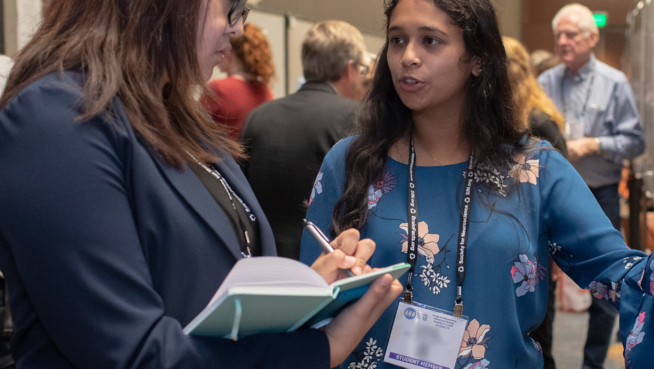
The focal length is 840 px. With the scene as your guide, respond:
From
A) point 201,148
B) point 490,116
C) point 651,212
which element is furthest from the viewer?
point 651,212

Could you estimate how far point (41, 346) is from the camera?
1002 mm

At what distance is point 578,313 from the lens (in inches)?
224

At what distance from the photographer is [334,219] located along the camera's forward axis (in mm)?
1489

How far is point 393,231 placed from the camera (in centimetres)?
142

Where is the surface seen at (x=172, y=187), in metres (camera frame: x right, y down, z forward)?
(-0.18, 0.00, 1.00)

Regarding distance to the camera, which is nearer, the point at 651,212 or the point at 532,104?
the point at 532,104

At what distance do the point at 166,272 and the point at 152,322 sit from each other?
0.27ft

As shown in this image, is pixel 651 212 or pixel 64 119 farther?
pixel 651 212

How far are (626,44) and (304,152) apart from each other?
612cm

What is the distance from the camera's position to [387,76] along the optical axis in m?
1.62

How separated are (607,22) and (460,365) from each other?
11.4 m

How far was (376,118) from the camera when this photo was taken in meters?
1.59

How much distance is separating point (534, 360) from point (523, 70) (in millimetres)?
2056

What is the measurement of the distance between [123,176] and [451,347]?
627mm

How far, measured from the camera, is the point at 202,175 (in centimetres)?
108

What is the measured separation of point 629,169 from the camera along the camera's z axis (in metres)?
5.91

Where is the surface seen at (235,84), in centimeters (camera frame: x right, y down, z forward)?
(-40, -45, 381)

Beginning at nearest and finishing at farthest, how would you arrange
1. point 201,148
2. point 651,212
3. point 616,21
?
point 201,148 → point 651,212 → point 616,21

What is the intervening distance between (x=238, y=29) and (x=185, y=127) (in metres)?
0.15

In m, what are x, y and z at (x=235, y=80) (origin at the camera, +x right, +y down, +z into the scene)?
(-0.40, -0.46, 3.83)

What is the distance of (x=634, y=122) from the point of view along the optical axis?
13.1 feet

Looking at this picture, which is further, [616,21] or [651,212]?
[616,21]
